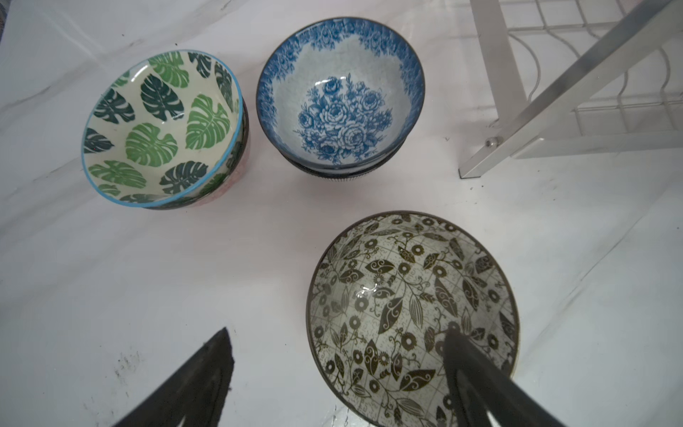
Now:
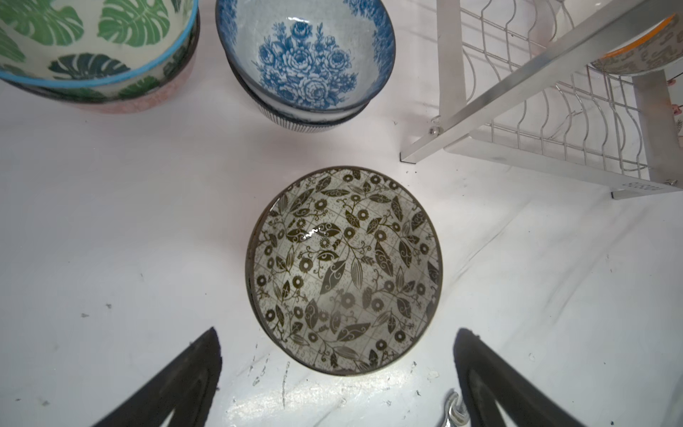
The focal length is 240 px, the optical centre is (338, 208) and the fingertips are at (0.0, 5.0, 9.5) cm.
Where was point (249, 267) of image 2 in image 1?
[308, 319]
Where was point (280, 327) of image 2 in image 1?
[341, 378]
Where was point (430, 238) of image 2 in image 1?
[501, 287]
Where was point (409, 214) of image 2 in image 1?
[471, 256]
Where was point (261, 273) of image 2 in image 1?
[318, 325]
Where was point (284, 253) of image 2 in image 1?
[339, 296]
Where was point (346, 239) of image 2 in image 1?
[401, 275]
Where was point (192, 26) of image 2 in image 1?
[243, 121]
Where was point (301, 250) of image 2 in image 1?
[356, 290]
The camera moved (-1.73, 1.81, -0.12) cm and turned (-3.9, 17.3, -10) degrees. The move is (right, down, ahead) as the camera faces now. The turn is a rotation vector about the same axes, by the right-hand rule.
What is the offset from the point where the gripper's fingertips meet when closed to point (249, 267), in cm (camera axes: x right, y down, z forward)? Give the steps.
In image 1: (308, 319)
Lens distortion: small, but non-square pixels can throw off triangulation
Depth ≈ 13.4 cm
Right of the camera ≈ -5.0 cm
Down from the camera ≈ 3.1 cm
Offset = (right, down, depth) - fingertips = (-5.0, 3.1, 13.4) - (0.0, 5.0, 9.5) = (-5.0, -1.9, 3.9) cm
Between the fingers? no
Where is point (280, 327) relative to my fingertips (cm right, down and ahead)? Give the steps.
In image 1: (341, 378)
Lens distortion: small, but non-square pixels can throw off triangulation
Depth ≈ 14.2 cm
Right of the camera ≈ -3.4 cm
Down from the camera ≈ 6.6 cm
Offset = (right, down, depth) - fingertips = (-3.4, 6.6, 14.2) - (0.0, 5.0, 9.5) = (-3.4, 1.6, 4.7) cm
Between the fingers? no
